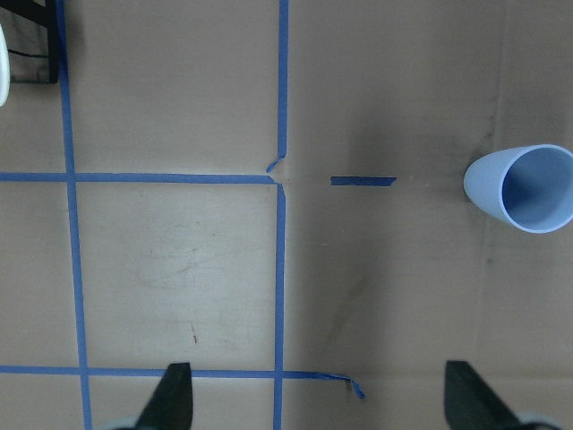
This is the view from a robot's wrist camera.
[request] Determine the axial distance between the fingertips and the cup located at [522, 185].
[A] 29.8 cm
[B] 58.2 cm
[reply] A
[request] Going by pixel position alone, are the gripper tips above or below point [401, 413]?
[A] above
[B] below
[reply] A
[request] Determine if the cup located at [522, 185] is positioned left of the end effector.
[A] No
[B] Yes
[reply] A
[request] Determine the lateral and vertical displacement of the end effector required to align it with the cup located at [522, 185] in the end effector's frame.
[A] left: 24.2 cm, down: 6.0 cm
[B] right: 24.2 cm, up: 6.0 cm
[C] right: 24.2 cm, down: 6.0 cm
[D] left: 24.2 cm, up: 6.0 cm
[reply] B
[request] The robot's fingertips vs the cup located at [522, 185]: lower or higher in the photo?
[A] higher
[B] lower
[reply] B
